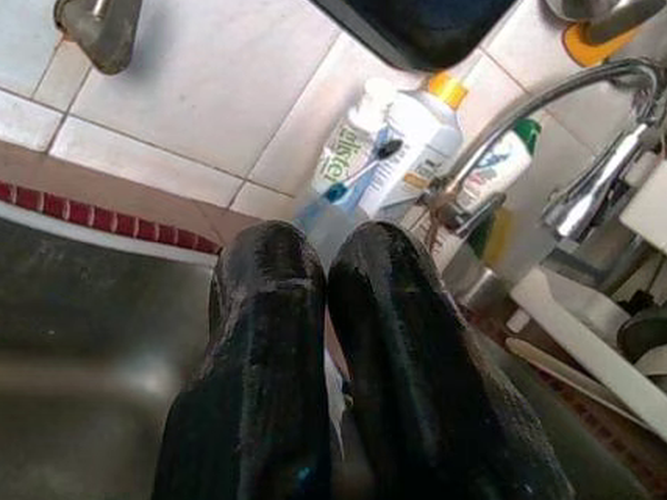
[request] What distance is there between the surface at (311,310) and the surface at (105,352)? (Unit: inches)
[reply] About 18.4 in.
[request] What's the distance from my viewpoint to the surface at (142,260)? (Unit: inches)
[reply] About 18.2 in.
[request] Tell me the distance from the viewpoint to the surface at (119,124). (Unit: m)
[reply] About 0.488 m.
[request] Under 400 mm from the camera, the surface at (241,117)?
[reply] No.
